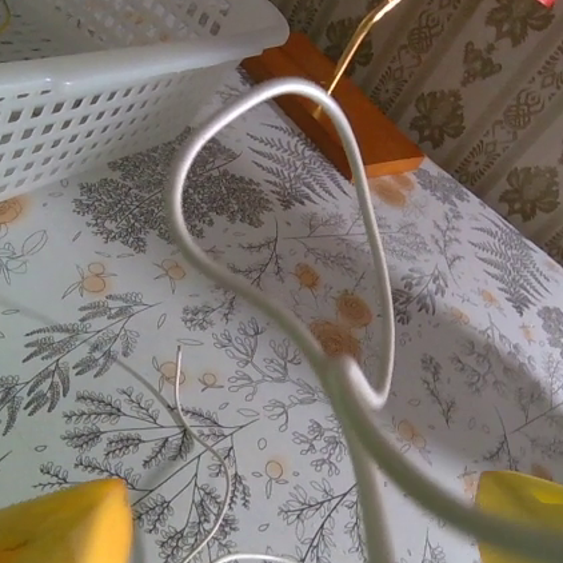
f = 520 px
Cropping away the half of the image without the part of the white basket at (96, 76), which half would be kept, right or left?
Left.
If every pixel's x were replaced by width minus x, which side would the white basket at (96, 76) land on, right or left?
Right.
